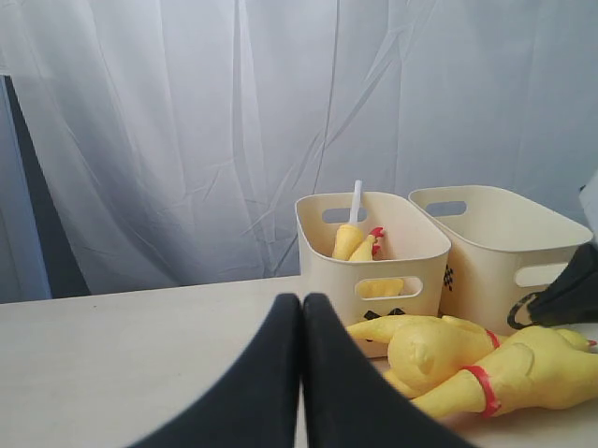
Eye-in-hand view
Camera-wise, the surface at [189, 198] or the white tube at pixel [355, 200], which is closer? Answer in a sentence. The closer one is the white tube at pixel [355, 200].
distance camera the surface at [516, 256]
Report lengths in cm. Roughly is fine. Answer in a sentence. The depth is 55 centimeters.
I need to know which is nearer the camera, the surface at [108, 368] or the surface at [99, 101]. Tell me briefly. The surface at [108, 368], by the look of it.
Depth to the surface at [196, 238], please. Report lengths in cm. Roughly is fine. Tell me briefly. About 93 centimeters.
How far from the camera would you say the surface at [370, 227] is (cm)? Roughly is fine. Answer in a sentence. I'd say 77 centimeters.
